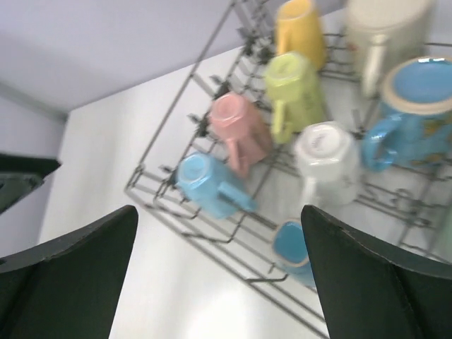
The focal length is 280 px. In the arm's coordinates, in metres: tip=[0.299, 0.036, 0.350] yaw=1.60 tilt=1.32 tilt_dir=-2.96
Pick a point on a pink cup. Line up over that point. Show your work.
Pink cup: pixel (236, 119)
Where the gripper would land: (328, 261)
Offset right in the image ≈ -0.078 m
Offset up in the image ≈ 0.189 m
Image right, in the arm's axes = (cos(yaw), sin(yaw)) = (cos(1.60), sin(1.60)) = (-0.029, 1.000)
Image up, in the arm's axes = (-sin(yaw), cos(yaw)) = (-1.000, -0.029)
Move = offset right × image right + offset up × image up = -0.078 × (-0.029, 1.000) + 0.189 × (-1.000, -0.029) = (-0.187, -0.083) m
Goal = tip + move = (0.299, 0.036) + (-0.187, -0.083) = (0.112, -0.047) m
Distance to move = √((-0.187)² + (-0.083)²) = 0.205 m
Lined up to begin with (within 0.02 m)? 0.205 ≥ 0.02, so no
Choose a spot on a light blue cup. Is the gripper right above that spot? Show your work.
Light blue cup: pixel (412, 137)
Where the gripper would land: (328, 261)
Offset right in the image ≈ 0.130 m
Offset up in the image ≈ 0.120 m
Image right, in the arm's axes = (cos(yaw), sin(yaw)) = (cos(1.60), sin(1.60)) = (-0.029, 1.000)
Image up, in the arm's axes = (-sin(yaw), cos(yaw)) = (-1.000, -0.029)
Move = offset right × image right + offset up × image up = 0.130 × (-0.029, 1.000) + 0.120 × (-1.000, -0.029) = (-0.124, 0.127) m
Goal = tip + move = (0.299, 0.036) + (-0.124, 0.127) = (0.175, 0.163) m
Distance to move = √((-0.124)² + 0.127²) = 0.177 m
Lined up (within 0.02 m)? 0.177 ≥ 0.02, so no
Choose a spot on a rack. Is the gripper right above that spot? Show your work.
Rack: pixel (400, 205)
Where the gripper would land: (328, 261)
Offset right in the image ≈ 0.111 m
Offset up in the image ≈ 0.070 m
Image right, in the arm's axes = (cos(yaw), sin(yaw)) = (cos(1.60), sin(1.60)) = (-0.029, 1.000)
Image up, in the arm's axes = (-sin(yaw), cos(yaw)) = (-1.000, -0.029)
Move = offset right × image right + offset up × image up = 0.111 × (-0.029, 1.000) + 0.070 × (-1.000, -0.029) = (-0.073, 0.109) m
Goal = tip + move = (0.299, 0.036) + (-0.073, 0.109) = (0.226, 0.145) m
Distance to move = √((-0.073)² + 0.109²) = 0.131 m
Lined up (within 0.02 m)? 0.131 ≥ 0.02, so no
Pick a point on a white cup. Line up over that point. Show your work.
White cup: pixel (386, 32)
Where the gripper would land: (328, 261)
Offset right in the image ≈ 0.132 m
Offset up in the image ≈ 0.255 m
Image right, in the arm's axes = (cos(yaw), sin(yaw)) = (cos(1.60), sin(1.60)) = (-0.029, 1.000)
Image up, in the arm's axes = (-sin(yaw), cos(yaw)) = (-1.000, -0.029)
Move = offset right × image right + offset up × image up = 0.132 × (-0.029, 1.000) + 0.255 × (-1.000, -0.029) = (-0.259, 0.125) m
Goal = tip + move = (0.299, 0.036) + (-0.259, 0.125) = (0.040, 0.161) m
Distance to move = √((-0.259)² + 0.125²) = 0.288 m
Lined up to begin with (within 0.02 m)? 0.288 ≥ 0.02, so no
